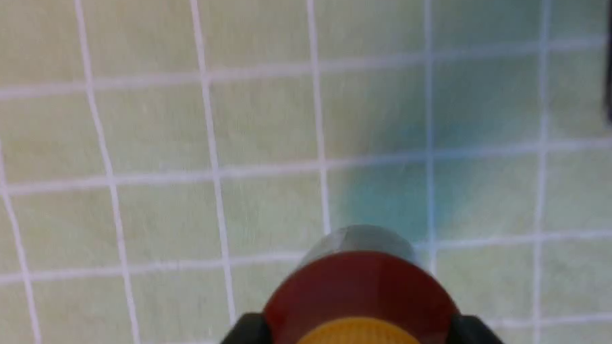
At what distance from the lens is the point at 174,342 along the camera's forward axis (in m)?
0.296

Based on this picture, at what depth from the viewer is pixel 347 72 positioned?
0.266 metres

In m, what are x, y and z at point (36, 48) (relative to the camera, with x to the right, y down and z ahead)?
(-0.115, -0.053, 0.275)

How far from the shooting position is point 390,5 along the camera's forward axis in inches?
10.18

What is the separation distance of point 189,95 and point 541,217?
16.7 cm

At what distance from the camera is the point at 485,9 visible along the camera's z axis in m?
0.256

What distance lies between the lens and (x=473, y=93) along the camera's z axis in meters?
0.263

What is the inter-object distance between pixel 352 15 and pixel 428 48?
0.035 m

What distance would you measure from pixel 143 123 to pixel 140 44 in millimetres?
34

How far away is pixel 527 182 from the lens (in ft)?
0.882

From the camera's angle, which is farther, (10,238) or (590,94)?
(10,238)

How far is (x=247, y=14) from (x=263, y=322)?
0.594ft

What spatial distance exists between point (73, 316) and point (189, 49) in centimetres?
13.9

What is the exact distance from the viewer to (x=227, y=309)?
0.955ft

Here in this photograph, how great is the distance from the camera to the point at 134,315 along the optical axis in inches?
11.62

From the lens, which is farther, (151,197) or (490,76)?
(151,197)

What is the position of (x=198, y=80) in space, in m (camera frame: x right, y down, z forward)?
(-0.046, -0.040, 0.272)

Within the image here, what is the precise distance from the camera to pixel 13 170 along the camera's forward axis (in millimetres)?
286

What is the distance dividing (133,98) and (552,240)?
199 mm

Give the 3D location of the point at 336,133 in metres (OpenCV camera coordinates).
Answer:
(0.014, -0.017, 0.272)

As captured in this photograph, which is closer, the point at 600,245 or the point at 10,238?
the point at 600,245
